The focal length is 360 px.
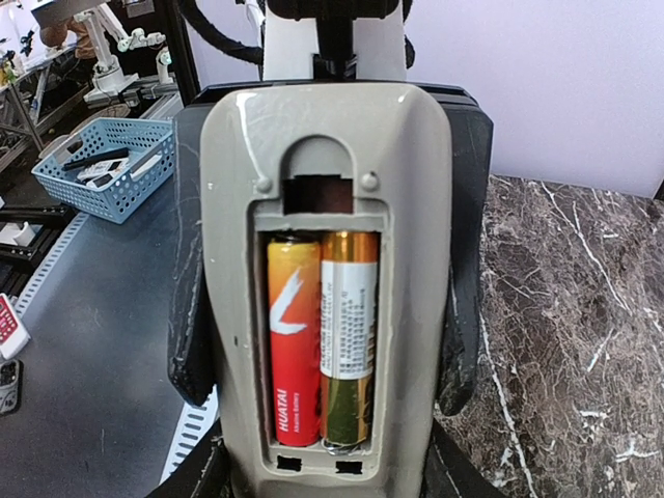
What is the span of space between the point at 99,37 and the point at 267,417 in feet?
4.053

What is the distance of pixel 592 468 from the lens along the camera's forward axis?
243 millimetres

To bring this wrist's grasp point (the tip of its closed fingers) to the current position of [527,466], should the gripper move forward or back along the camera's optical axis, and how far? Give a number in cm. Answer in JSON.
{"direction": "forward", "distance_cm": 16.8}

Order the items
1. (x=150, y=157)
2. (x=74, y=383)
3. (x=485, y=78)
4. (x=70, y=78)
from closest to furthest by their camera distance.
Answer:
(x=74, y=383), (x=485, y=78), (x=150, y=157), (x=70, y=78)

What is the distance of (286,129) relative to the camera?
2.30 inches

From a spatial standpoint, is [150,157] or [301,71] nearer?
[301,71]

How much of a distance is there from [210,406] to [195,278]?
0.316 m

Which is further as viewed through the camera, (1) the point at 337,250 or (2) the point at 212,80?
(2) the point at 212,80

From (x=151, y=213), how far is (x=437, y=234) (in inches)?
22.60

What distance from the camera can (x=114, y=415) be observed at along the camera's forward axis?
1.038 ft

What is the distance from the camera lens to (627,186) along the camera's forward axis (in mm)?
567

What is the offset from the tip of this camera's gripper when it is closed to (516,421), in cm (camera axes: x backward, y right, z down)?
(-20.1, 19.6, 12.2)

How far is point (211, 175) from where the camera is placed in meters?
0.065

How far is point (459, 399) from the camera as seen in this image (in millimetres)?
63

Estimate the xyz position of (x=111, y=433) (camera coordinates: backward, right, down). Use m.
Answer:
(-0.302, -0.227, 0.197)

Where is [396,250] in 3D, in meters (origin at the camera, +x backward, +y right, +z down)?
(-0.059, 0.013, 0.000)

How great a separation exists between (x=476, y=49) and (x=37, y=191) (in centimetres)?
95.8

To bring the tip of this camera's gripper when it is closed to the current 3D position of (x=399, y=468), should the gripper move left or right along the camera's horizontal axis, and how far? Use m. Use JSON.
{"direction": "right", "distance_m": 0.017}

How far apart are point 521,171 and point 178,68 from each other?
0.666m

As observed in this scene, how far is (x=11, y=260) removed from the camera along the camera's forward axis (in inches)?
18.90

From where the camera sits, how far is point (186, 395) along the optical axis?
6.5 centimetres

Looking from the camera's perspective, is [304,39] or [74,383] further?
[74,383]

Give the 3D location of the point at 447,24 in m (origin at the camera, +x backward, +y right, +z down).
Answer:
(-0.443, 0.190, -0.343)

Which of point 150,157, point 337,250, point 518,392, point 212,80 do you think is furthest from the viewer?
point 212,80

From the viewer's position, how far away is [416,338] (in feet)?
0.207

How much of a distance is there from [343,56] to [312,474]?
11.5cm

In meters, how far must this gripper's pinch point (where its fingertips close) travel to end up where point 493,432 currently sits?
0.290
